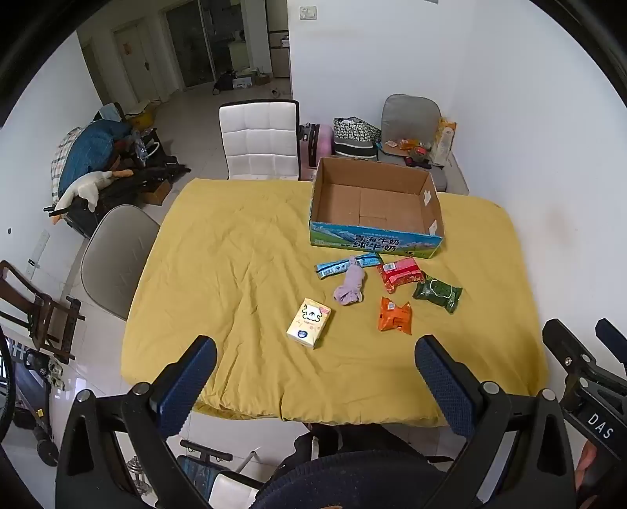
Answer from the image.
[request] What distance is the point at (189, 396) from the camera at? Use cm. Digits only.
[reply] 8.1
[request] Give the depth of the point at (185, 253) relative to the camera. Use cm. Digits only.
[reply] 59.9
[request] Quick one: depth of the point at (207, 76)? Use cm. Digits only.
[reply] 310.5
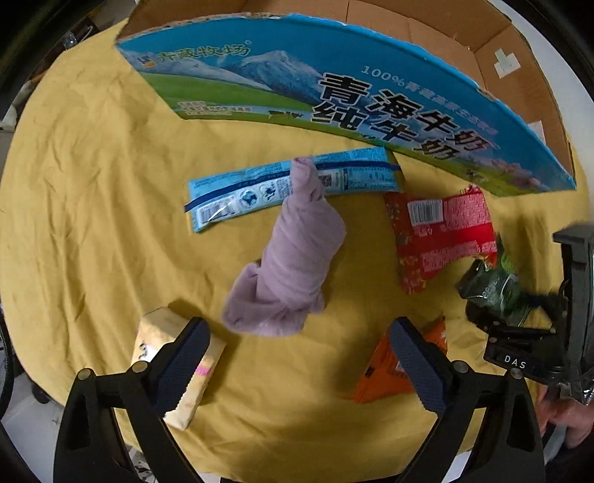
[request] What distance is the point at (247, 394) from the camera at? Use cm. Digits only.
[reply] 14.8
[request] Give the depth of the point at (436, 90) relative to the camera. Use cm. Digits only.
[reply] 6.7
[request] Quick one: depth of the point at (458, 226)? Use cm. Digits only.
[reply] 15.4
